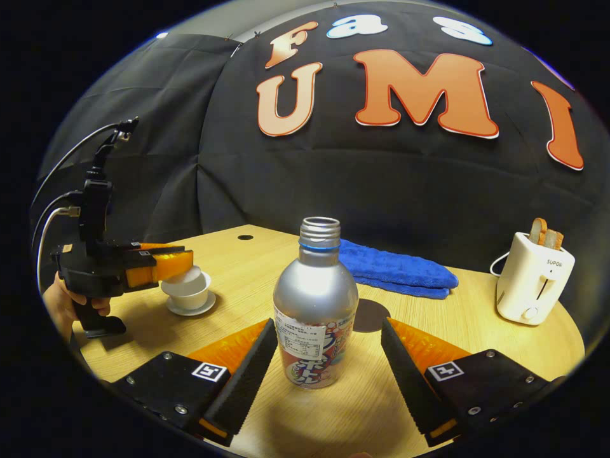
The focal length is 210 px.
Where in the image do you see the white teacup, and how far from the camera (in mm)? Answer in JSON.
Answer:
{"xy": [190, 297], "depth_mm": 261}

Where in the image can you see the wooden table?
(490, 343)

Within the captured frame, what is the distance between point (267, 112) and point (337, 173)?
0.369 meters

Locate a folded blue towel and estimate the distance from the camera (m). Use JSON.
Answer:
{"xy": [395, 266], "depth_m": 0.407}

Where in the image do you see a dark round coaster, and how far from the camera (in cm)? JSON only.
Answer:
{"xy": [372, 315], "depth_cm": 29.1}

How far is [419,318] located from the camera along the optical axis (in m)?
0.267

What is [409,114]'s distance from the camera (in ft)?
1.178

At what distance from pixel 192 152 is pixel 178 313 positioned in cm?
89.0

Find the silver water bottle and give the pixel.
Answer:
[314, 305]

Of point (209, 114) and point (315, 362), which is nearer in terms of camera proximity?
point (315, 362)

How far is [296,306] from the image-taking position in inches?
4.82

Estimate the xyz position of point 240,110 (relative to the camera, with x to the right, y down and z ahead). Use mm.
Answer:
(-273, -534, 662)

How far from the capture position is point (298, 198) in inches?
24.82

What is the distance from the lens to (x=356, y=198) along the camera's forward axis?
0.523 m

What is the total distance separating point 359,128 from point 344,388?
1.888ft

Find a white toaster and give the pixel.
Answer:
(533, 277)

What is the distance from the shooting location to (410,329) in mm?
112

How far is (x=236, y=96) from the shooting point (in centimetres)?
65.2

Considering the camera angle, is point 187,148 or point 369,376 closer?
point 369,376

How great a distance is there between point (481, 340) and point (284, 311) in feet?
1.030

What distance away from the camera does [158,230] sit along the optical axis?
2.541ft

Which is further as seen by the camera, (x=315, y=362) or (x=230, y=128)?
(x=230, y=128)

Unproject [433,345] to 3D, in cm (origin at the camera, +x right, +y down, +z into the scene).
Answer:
(7.6, 8.1, 8.7)
